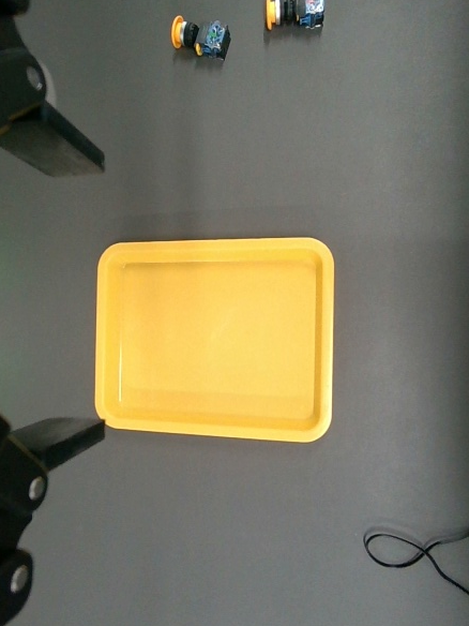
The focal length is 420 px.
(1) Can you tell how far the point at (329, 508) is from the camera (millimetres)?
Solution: Around 546 millimetres
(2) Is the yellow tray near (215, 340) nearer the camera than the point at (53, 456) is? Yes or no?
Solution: No
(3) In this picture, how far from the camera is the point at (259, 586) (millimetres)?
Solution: Around 562 millimetres
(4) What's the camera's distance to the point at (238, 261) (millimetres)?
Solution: Around 583 millimetres
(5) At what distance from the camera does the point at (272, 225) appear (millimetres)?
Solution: Around 577 millimetres
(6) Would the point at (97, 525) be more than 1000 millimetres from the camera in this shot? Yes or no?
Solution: No
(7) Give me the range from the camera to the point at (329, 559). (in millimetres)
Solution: Around 544 millimetres
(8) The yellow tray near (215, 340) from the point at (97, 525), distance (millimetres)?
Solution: Around 334 millimetres
